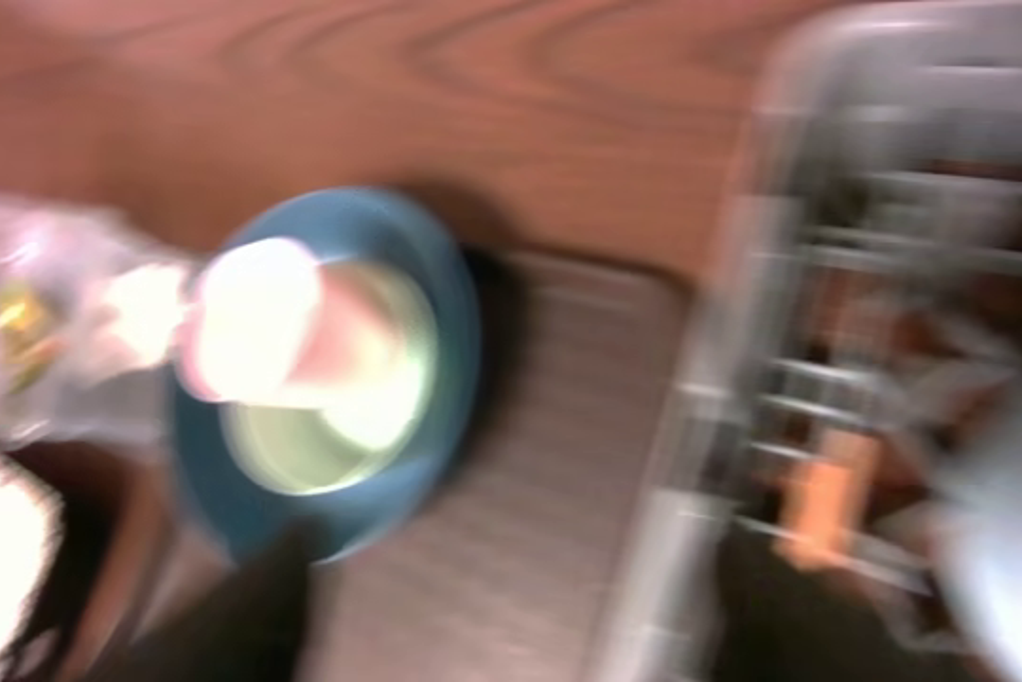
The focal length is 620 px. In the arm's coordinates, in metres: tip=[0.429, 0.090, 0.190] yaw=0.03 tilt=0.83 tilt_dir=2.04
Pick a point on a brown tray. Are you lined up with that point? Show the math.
Brown tray: pixel (468, 603)
Where the gripper would land if lowered vertically: (645, 548)
Error right in the image ≈ -0.110 m
Error up in the image ≈ -0.031 m
Image right, in the arm's axes = (cos(yaw), sin(yaw)) = (cos(0.03), sin(0.03)) = (1.000, 0.030)
Image up, in the arm's axes = (-sin(yaw), cos(yaw)) = (-0.030, 1.000)
Move = error right * image right + error up * image up = -0.110 * (1.000, 0.030) + (-0.031) * (-0.030, 1.000) = (-0.109, -0.034) m
New position = tip + move = (0.429, 0.090) + (-0.109, -0.034) = (0.320, 0.056) m
Distance to move = sqrt((-0.109)^2 + (-0.034)^2) = 0.114 m
Lined up (within 0.02 m)? 0.114 >= 0.02, so no
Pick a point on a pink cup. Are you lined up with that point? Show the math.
Pink cup: pixel (288, 334)
Where the gripper would land if lowered vertically: (645, 548)
Error right in the image ≈ -0.153 m
Error up in the image ≈ 0.086 m
Image right, in the arm's axes = (cos(yaw), sin(yaw)) = (cos(0.03), sin(0.03)) = (1.000, 0.030)
Image up, in the arm's axes = (-sin(yaw), cos(yaw)) = (-0.030, 1.000)
Move = error right * image right + error up * image up = -0.153 * (1.000, 0.030) + 0.086 * (-0.030, 1.000) = (-0.156, 0.081) m
New position = tip + move = (0.429, 0.090) + (-0.156, 0.081) = (0.273, 0.171) m
Distance to move = sqrt((-0.156)^2 + 0.081^2) = 0.176 m
Lined up (within 0.02 m)? 0.176 >= 0.02, so no
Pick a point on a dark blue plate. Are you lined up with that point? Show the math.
Dark blue plate: pixel (364, 224)
Where the gripper would land if lowered vertically: (645, 548)
Error right in the image ≈ -0.166 m
Error up in the image ≈ 0.171 m
Image right, in the arm's axes = (cos(yaw), sin(yaw)) = (cos(0.03), sin(0.03)) = (1.000, 0.030)
Image up, in the arm's axes = (-sin(yaw), cos(yaw)) = (-0.030, 1.000)
Move = error right * image right + error up * image up = -0.166 * (1.000, 0.030) + 0.171 * (-0.030, 1.000) = (-0.171, 0.166) m
New position = tip + move = (0.429, 0.090) + (-0.171, 0.166) = (0.258, 0.256) m
Distance to move = sqrt((-0.171)^2 + 0.166^2) = 0.238 m
Lined up (within 0.02 m)? 0.238 >= 0.02, so no
